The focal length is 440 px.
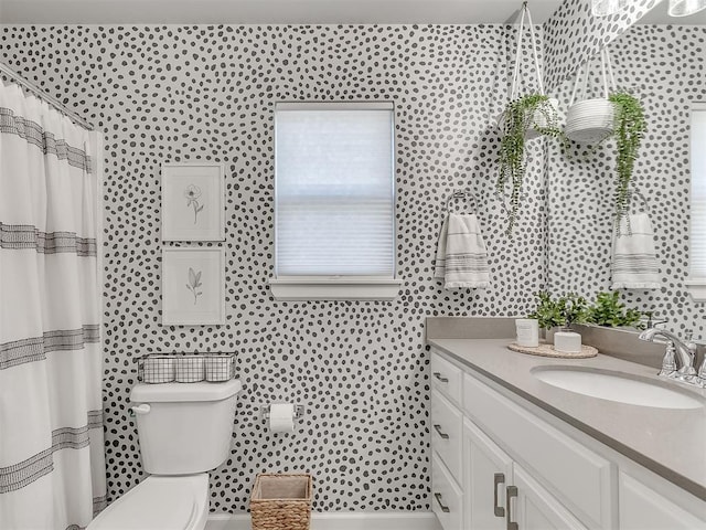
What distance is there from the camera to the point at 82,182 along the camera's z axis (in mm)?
2051

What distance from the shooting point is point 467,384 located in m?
1.73

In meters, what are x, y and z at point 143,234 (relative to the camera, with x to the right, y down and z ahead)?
(-1.08, -0.16, 2.29)

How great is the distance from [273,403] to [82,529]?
0.95 metres

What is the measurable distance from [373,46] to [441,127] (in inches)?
22.0

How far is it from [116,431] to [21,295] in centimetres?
99

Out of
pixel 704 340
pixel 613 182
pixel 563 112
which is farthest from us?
pixel 563 112

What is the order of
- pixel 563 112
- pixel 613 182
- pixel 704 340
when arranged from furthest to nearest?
pixel 563 112 > pixel 613 182 > pixel 704 340

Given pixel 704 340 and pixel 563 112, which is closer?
pixel 704 340

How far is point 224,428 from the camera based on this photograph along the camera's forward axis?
2.11 m

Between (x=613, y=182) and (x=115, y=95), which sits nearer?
(x=613, y=182)

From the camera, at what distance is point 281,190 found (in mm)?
2283

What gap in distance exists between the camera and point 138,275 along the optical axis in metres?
2.29

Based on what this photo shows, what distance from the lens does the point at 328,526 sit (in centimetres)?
226

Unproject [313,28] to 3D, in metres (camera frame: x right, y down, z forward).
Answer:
(-0.21, -1.24, 2.33)

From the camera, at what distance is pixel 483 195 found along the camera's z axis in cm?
235

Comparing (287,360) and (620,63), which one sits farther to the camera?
(287,360)

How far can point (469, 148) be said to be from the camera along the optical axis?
7.68 feet

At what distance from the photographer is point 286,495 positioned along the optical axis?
2.21 metres

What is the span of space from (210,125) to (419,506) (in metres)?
2.26

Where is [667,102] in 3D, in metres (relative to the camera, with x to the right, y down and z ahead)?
(1.08, -0.56, 1.51)

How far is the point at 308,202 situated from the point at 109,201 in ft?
3.36

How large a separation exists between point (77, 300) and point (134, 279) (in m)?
0.40
